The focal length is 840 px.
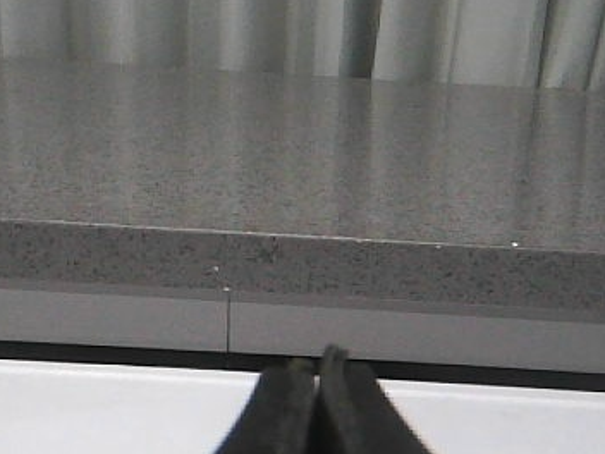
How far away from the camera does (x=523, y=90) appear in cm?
104.8

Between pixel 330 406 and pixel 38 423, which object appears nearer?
pixel 330 406

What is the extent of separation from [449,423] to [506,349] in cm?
7.3

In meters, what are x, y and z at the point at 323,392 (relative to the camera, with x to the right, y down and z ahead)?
(0.003, 0.023, 0.115)

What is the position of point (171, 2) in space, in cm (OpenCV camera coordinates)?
(-17.4, -29.7, 111.9)

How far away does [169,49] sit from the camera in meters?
1.138

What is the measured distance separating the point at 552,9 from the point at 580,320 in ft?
2.178

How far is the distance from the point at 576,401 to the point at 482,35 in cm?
66.4

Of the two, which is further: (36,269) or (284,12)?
(284,12)

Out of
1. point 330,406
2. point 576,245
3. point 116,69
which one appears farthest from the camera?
point 116,69

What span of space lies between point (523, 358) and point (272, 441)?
18.84 inches

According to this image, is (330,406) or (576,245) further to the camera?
(576,245)

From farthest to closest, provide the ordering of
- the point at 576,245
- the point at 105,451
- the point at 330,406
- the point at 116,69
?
1. the point at 116,69
2. the point at 576,245
3. the point at 105,451
4. the point at 330,406

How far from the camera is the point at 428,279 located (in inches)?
20.45

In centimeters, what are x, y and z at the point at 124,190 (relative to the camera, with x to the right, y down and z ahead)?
(-12.4, -2.6, 58.7)

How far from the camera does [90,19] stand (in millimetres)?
1129

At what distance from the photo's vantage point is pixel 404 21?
3.570ft

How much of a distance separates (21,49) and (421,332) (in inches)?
31.19

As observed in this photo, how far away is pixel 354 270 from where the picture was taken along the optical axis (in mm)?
520

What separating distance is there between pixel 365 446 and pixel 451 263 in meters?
0.429

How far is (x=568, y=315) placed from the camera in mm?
527

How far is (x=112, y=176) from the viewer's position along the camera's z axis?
24.32 inches

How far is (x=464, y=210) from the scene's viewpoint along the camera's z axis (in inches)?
22.75
